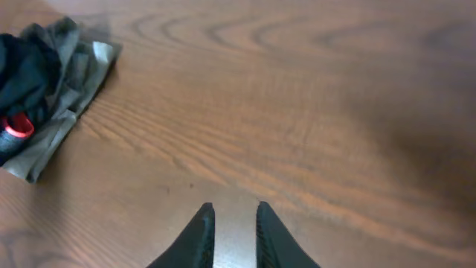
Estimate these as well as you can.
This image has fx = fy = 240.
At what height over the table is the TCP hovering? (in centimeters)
21.3 cm.

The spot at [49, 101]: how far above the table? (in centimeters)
6.9 cm.

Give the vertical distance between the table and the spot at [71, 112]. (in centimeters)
2.6 cm.

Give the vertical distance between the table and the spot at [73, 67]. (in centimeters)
4.1 cm.

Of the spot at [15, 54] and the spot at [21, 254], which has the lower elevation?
The spot at [21, 254].

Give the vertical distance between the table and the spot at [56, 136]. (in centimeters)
1.7 cm.

